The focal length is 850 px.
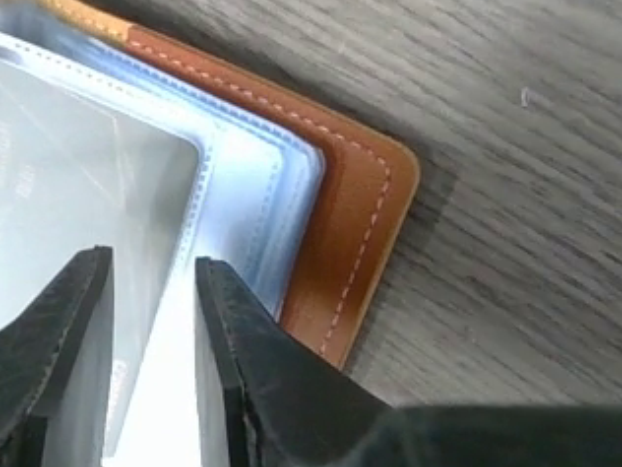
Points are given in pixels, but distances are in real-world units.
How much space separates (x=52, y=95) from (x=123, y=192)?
0.02m

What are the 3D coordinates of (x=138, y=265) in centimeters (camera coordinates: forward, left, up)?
(15.6, 3.2, -0.6)

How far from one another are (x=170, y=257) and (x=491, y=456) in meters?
0.12

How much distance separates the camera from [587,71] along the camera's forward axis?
12.4cm

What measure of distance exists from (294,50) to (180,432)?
7.7 centimetres

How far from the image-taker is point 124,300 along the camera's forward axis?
160 millimetres

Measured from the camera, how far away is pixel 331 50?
14.3 centimetres

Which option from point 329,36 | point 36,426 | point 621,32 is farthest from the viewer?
point 329,36

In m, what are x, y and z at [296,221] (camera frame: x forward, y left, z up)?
(0.140, 0.003, 0.002)

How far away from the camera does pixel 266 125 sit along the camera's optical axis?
138 mm

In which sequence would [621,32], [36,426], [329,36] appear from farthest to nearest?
[329,36] > [621,32] > [36,426]

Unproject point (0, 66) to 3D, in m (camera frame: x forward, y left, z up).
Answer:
(0.150, 0.058, 0.031)

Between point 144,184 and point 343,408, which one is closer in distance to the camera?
point 343,408

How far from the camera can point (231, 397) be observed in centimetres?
9.0

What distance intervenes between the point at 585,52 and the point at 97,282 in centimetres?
7.6

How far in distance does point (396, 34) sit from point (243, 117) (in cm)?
2.8

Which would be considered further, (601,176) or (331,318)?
(331,318)

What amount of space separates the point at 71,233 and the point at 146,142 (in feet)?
0.09

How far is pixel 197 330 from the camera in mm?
148

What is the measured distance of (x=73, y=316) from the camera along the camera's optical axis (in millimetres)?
107

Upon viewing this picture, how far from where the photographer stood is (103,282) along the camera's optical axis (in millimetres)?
130

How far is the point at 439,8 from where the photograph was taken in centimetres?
13.2

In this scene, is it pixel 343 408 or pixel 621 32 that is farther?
pixel 621 32
